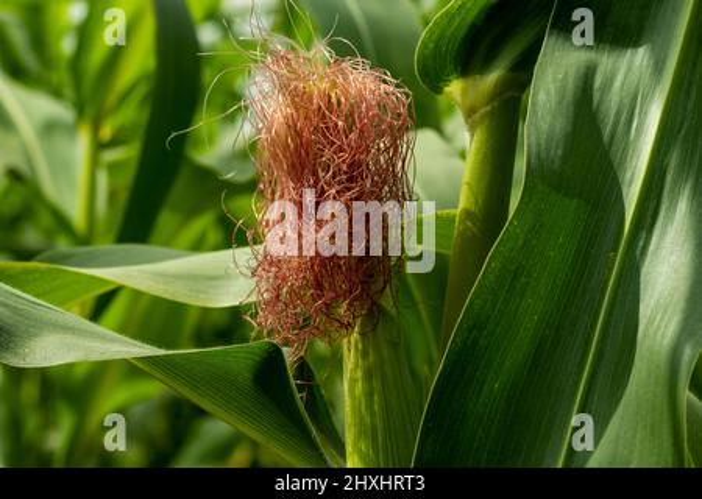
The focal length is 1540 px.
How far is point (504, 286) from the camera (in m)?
0.601
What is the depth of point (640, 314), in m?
0.589
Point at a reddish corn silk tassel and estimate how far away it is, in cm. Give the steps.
Location: (331, 164)
Edges: (303, 348), (331, 55)
Size in pixels = √((331 - 303)² + (348 - 55)²) = 294 px
Real size ≈ 12.5 cm
Depth = focal length × real size / size in pixels = 1540 × 12.5 / 294 = 65.5 cm
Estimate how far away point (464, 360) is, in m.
0.603
